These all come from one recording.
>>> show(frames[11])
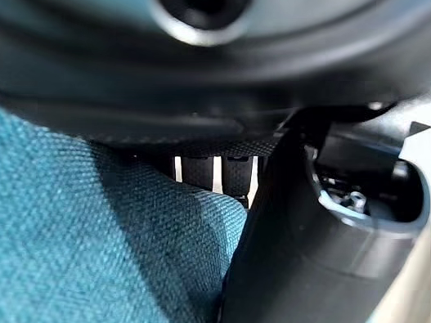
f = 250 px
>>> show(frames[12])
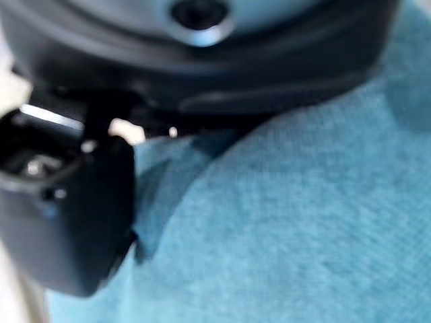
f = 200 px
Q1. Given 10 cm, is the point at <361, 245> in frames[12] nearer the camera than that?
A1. yes

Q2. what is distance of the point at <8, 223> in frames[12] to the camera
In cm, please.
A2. 6.5

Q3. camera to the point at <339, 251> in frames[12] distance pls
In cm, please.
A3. 6.4

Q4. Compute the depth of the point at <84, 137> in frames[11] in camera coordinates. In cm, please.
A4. 6.8

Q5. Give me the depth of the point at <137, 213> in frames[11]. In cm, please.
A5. 7.2

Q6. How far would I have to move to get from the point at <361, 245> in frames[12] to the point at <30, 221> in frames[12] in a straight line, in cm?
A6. 10.3

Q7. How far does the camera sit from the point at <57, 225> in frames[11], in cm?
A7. 6.2

